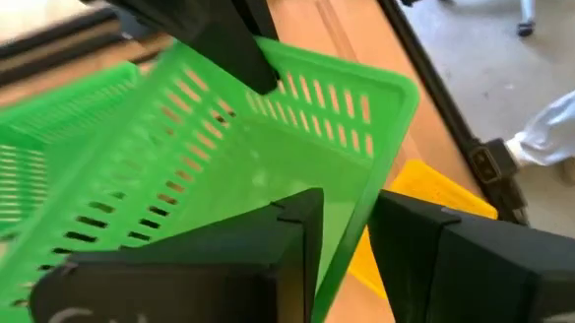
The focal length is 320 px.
In a straight line, how far is the yellow basket at pixel [418, 183] from the fingertips? A rough figure will do. Answer in a sentence. -> Measured from the fingertips, the yellow basket at pixel [418, 183] is 30 cm away.
In the approach direction, what's the distance between the fingertips and the green basket at pixel [211, 150]? A rough figure will do. Answer in a sentence. -> The green basket at pixel [211, 150] lies ahead of the gripper tips, along the gripper axis, by 8 cm.
If the gripper were to line up with the green basket at pixel [211, 150], would it shift left or right? Answer in a sentence. -> From the hand's current position, the green basket at pixel [211, 150] is to the left.
